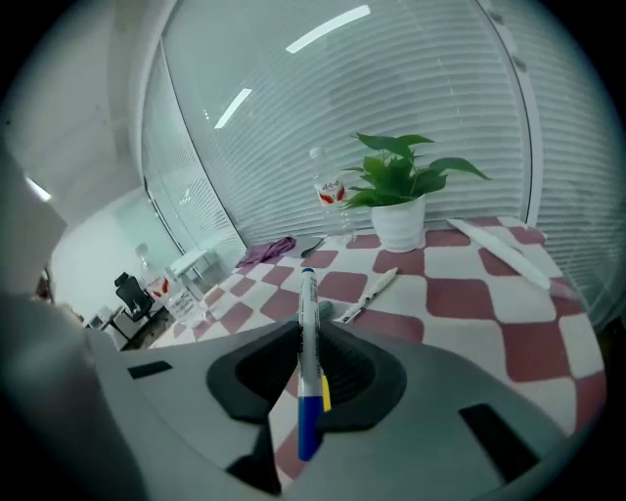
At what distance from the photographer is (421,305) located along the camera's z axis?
0.151 meters

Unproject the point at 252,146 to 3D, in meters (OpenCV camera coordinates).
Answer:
(-0.206, -0.353, 0.432)

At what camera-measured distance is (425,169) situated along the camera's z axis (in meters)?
0.165

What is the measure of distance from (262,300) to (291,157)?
0.397 meters

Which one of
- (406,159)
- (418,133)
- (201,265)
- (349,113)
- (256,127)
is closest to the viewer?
(406,159)

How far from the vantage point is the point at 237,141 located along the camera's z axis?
17.52 inches

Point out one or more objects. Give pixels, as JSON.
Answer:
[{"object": "yellow pen", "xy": [324, 392]}]

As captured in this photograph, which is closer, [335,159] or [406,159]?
[406,159]

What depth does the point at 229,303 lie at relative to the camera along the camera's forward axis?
325 millimetres

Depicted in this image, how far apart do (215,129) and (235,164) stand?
0.618 ft

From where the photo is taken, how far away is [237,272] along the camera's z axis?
1.575 ft

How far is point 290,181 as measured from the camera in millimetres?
447

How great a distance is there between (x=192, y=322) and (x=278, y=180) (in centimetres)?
48.2

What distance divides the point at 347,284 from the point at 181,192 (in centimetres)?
136.8

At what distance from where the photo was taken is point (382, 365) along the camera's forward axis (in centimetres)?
5.2

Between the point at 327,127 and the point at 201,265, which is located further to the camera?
the point at 201,265

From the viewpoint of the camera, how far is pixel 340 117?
0.276m

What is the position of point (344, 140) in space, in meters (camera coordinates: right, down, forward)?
(0.078, -0.260, 0.306)
